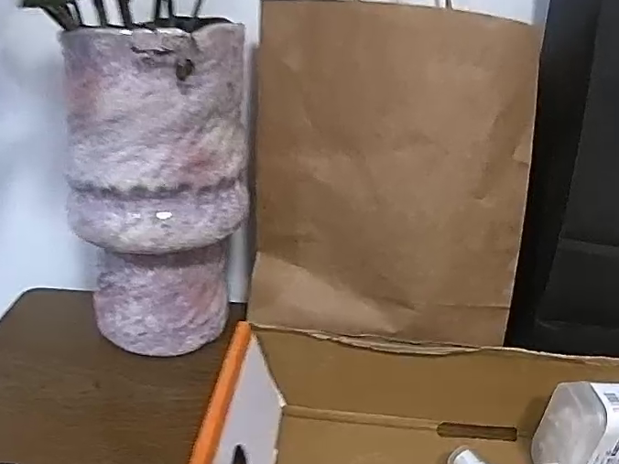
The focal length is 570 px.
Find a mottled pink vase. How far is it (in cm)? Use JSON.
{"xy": [158, 141], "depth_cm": 32.2}
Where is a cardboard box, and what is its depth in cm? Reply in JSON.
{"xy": [331, 422], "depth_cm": 36.1}
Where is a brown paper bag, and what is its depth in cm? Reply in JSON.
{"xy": [393, 136], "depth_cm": 37.1}
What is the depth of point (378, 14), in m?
0.341
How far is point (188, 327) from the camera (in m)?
0.409
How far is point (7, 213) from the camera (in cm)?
48.8
